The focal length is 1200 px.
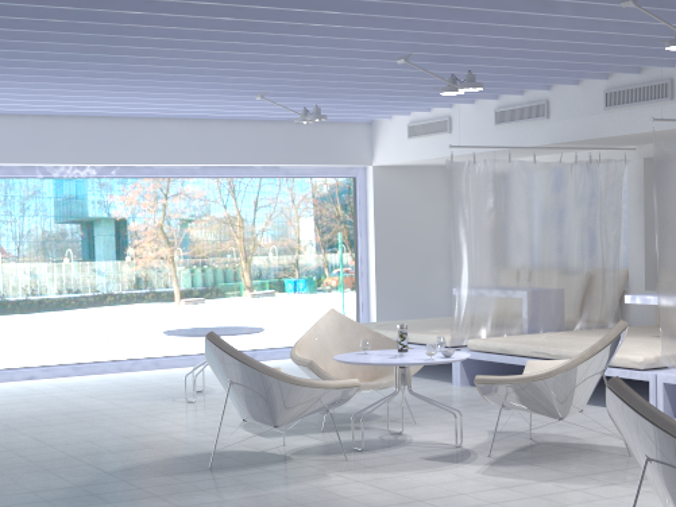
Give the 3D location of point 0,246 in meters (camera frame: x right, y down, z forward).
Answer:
(-3.57, -0.08, 12.52)

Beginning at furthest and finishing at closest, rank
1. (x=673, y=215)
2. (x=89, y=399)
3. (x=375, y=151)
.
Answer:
(x=375, y=151)
(x=89, y=399)
(x=673, y=215)

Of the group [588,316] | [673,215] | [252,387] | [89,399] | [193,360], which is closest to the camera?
[252,387]

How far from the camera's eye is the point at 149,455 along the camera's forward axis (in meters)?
7.01

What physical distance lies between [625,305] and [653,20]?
441 centimetres

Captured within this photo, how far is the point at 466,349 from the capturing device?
32.4ft

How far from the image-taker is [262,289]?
14.1m

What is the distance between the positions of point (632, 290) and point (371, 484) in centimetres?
557

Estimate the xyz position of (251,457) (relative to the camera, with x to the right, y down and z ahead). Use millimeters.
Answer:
(-500, 1182, 6858)

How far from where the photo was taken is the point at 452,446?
708 centimetres

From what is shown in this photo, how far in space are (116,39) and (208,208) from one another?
21.5ft

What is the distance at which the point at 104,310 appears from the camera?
43.0 ft

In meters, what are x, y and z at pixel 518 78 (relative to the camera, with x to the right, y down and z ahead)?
(1.44, -1.40, 9.73)

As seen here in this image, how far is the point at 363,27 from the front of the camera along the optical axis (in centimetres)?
692

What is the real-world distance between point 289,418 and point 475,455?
110cm

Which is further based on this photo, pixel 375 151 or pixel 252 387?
pixel 375 151

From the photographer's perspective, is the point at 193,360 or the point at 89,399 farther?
the point at 193,360

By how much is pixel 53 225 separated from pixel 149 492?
24.1 feet

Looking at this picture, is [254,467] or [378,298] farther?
[378,298]

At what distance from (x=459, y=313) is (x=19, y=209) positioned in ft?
17.2

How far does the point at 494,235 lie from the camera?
33.0ft

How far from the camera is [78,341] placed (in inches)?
510

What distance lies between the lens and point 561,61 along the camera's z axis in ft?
28.2
